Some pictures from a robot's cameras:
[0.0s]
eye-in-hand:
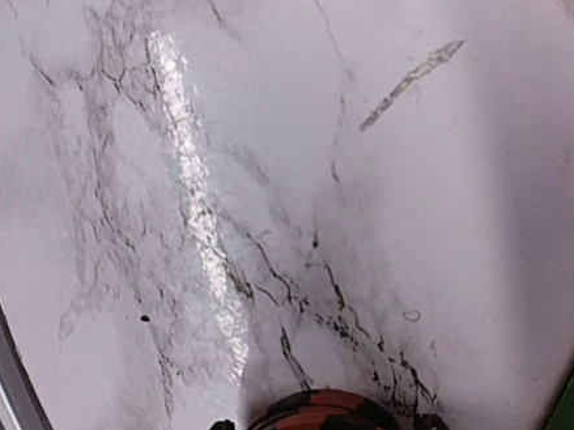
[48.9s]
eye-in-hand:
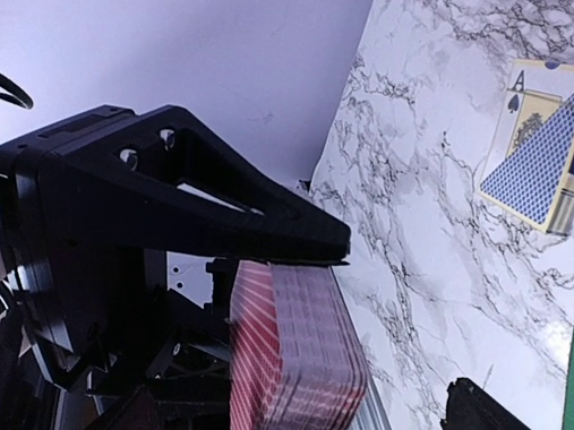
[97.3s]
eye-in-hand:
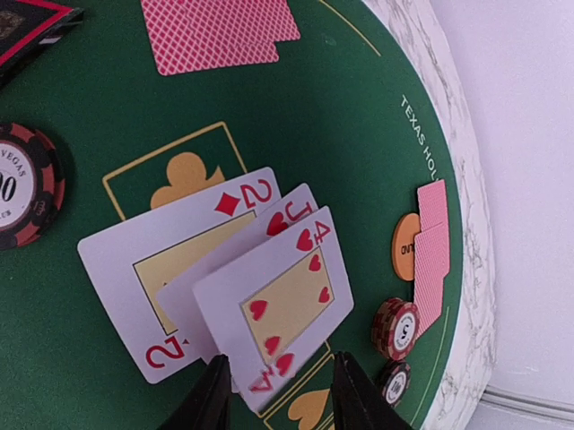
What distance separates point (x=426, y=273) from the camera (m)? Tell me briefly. The distance between the lens and point (x=426, y=273) is 0.224 m.
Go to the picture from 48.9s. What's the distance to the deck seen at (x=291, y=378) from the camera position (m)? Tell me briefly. The range from the camera to the deck seen at (x=291, y=378) is 0.069 m.
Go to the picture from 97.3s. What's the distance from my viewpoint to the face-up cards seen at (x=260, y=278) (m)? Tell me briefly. The range from the camera to the face-up cards seen at (x=260, y=278) is 0.128 m.
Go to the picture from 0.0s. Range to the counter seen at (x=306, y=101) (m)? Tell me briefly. The counter seen at (x=306, y=101) lies at roughly 0.091 m from the camera.
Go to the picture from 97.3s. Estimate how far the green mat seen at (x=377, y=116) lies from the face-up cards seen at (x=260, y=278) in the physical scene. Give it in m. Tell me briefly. The face-up cards seen at (x=260, y=278) and the green mat seen at (x=377, y=116) are 0.132 m apart.
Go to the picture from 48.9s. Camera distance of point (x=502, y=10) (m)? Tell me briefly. The camera sees point (x=502, y=10) at a depth of 0.231 m.
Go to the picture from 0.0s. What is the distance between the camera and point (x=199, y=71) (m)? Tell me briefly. Point (x=199, y=71) has a depth from the camera of 0.093 m.
